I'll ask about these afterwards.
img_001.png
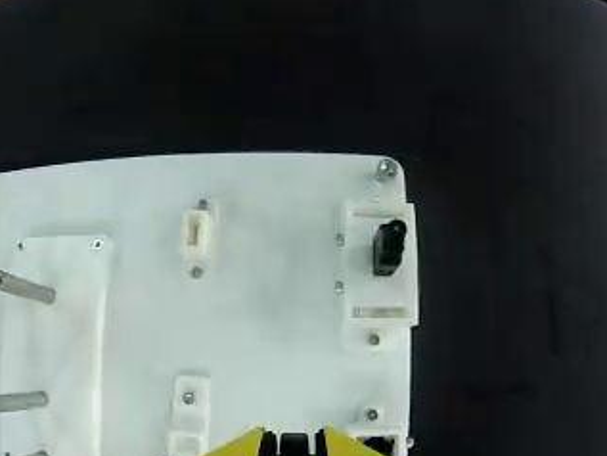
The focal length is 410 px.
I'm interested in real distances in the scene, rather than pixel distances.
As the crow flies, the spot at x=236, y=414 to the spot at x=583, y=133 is 26.4 centimetres.
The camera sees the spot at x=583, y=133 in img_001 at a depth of 21.7 centimetres.
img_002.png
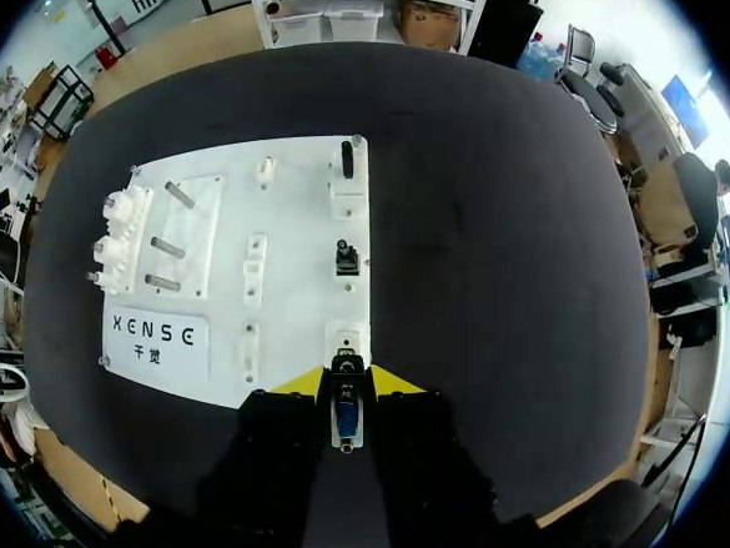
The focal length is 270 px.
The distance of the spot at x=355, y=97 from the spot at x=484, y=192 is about 18.1 centimetres.
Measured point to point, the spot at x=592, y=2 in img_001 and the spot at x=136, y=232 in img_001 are 43.4 centimetres apart.
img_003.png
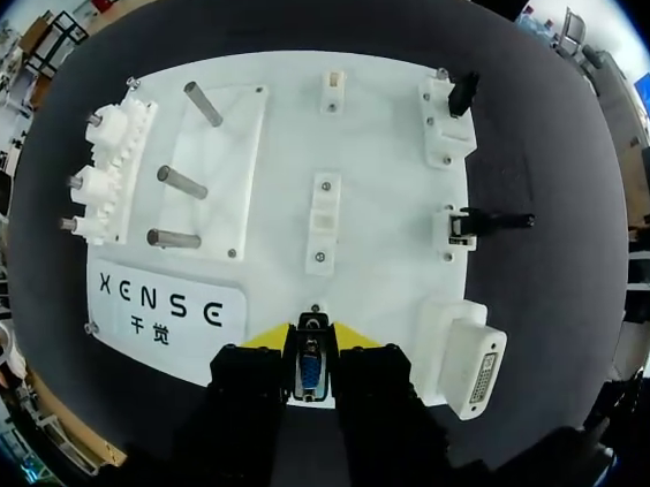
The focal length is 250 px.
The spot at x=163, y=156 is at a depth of 14.0 centimetres.
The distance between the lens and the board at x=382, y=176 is 14.1 centimetres.
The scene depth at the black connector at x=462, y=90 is 10.1 centimetres.
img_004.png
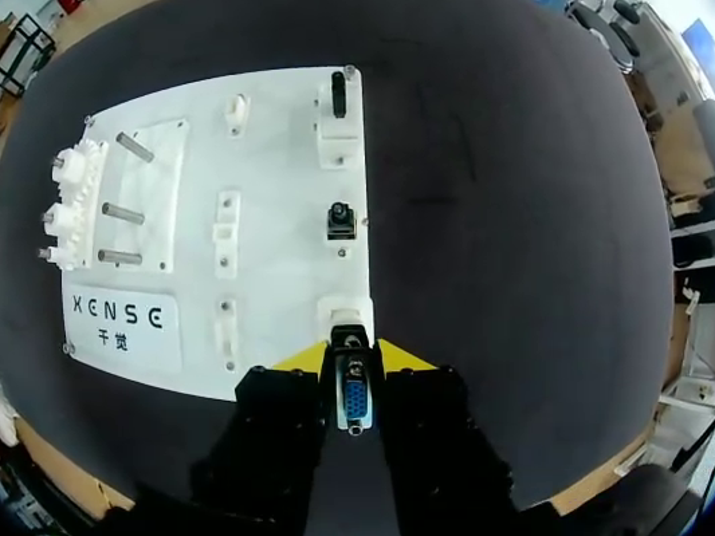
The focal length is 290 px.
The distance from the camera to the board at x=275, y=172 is 18.0 centimetres.
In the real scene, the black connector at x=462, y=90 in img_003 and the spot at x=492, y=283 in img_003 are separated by 13.3 centimetres, point to point.
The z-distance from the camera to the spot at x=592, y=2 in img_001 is 27.4 centimetres.
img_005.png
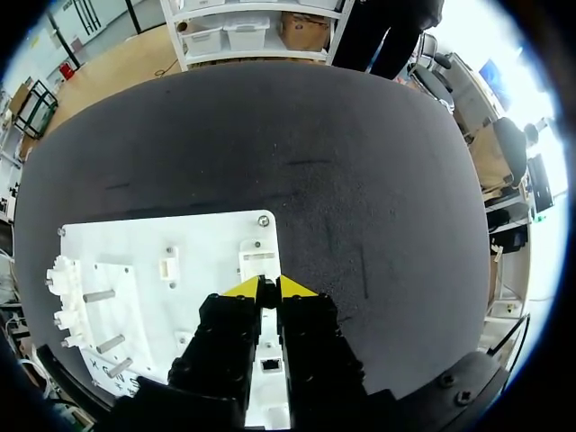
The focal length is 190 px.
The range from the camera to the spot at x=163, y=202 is 16.1 centimetres.
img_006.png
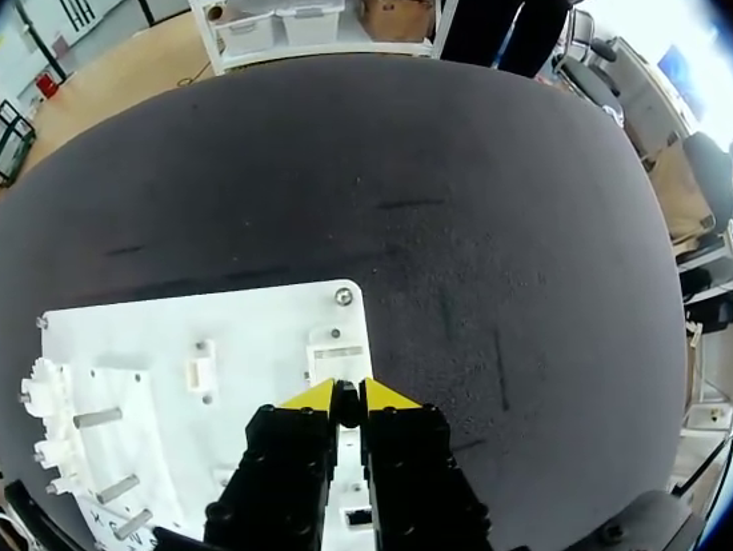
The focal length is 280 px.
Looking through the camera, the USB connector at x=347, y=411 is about 9.8 centimetres away.
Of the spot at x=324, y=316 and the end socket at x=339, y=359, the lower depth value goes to the end socket at x=339, y=359.
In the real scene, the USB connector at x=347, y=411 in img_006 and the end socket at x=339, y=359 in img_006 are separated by 2.9 centimetres, point to point.
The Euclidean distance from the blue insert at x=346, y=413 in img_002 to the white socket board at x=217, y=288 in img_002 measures 16.2 centimetres.
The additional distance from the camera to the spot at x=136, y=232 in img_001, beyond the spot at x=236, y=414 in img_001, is 2.7 centimetres.
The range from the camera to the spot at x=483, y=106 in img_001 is 21.8 centimetres.
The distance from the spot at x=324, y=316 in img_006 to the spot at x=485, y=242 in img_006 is 11.5 centimetres.
